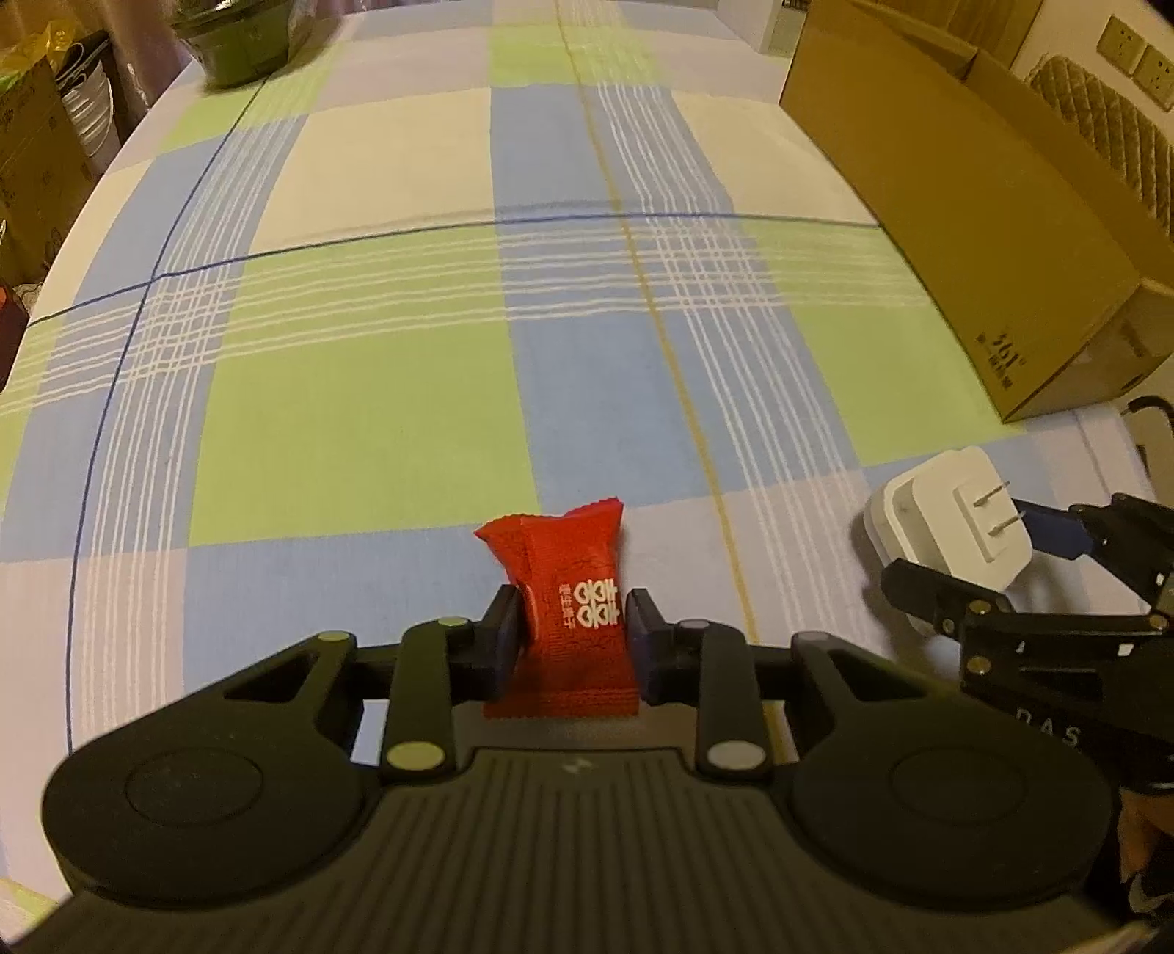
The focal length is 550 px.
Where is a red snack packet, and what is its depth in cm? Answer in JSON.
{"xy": [572, 667], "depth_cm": 14.5}
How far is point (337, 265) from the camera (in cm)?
25.4
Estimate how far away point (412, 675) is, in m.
0.083
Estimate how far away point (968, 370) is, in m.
0.264
